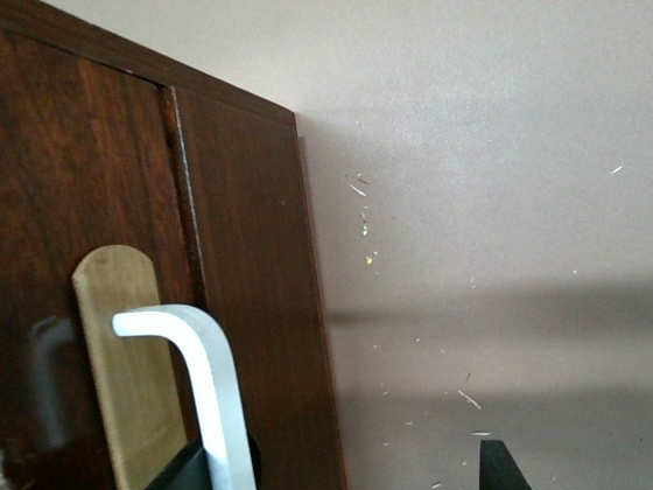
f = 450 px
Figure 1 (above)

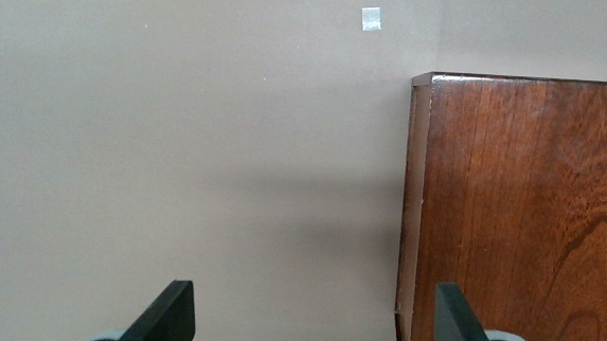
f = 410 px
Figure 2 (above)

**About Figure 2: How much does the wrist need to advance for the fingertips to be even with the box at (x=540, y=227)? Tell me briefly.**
About 19.1 cm.

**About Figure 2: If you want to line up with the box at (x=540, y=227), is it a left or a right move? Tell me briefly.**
That's right.

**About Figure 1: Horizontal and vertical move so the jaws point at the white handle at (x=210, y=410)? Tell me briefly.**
Correction is 3.9 cm to the left and 2.7 cm up.

